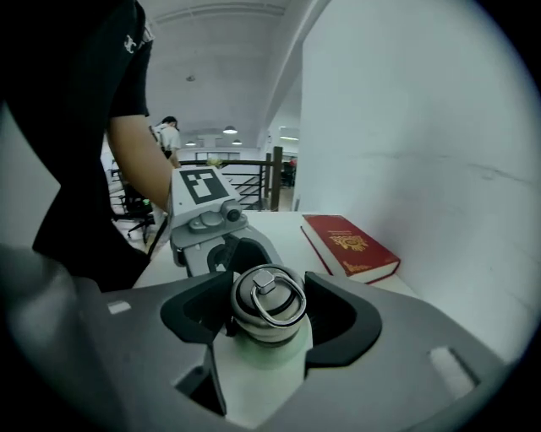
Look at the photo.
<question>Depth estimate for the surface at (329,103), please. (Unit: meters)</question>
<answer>0.461 meters</answer>
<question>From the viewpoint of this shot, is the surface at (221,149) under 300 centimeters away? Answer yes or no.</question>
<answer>no</answer>
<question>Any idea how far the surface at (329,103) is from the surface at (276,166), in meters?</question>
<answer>1.611 meters</answer>
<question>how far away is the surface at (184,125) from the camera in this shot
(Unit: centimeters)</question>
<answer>370.9 centimeters</answer>
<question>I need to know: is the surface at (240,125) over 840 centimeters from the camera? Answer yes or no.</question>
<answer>no</answer>
